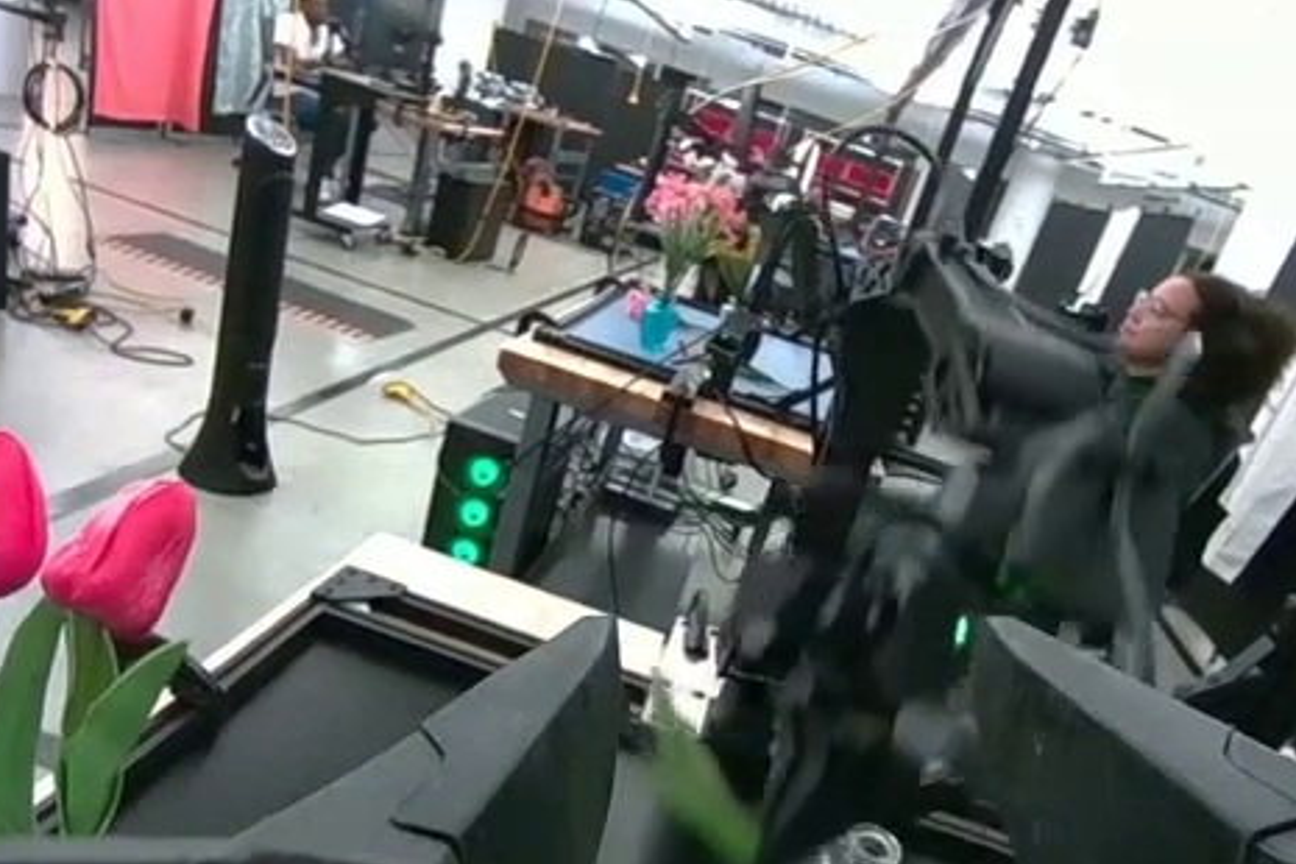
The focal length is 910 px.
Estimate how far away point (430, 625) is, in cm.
78.3
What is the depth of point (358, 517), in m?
2.65
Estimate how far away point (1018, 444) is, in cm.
37.0
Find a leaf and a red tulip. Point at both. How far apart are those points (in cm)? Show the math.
Leaf: pixel (4, 765), depth ≈ 24.6 cm
Red tulip: pixel (115, 569), depth ≈ 24.4 cm
Difference in the image plane ≈ 6.3 cm
Depth difference = 24.6 − 24.4 = 0.2 cm
Distance = √(difference in the image plane² + depth difference²) = √(6.3² + 0.2²) = 6.3 cm
